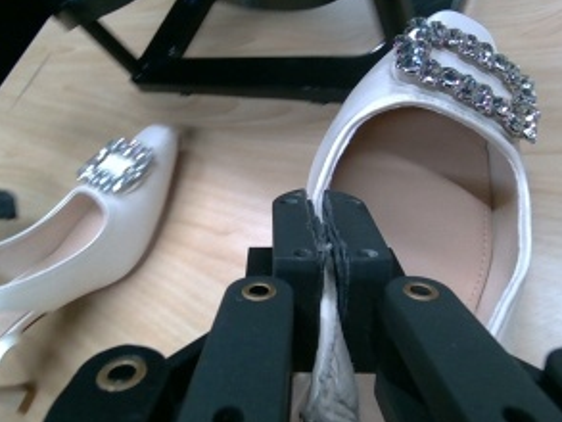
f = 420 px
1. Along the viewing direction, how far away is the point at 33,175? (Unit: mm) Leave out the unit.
403
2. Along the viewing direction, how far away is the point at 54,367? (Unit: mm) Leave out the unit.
280
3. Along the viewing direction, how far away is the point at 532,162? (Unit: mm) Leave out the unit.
193
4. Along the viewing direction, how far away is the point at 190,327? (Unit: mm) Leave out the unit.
243
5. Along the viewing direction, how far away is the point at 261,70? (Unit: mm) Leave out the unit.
292
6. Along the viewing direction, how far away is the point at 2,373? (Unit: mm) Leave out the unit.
302
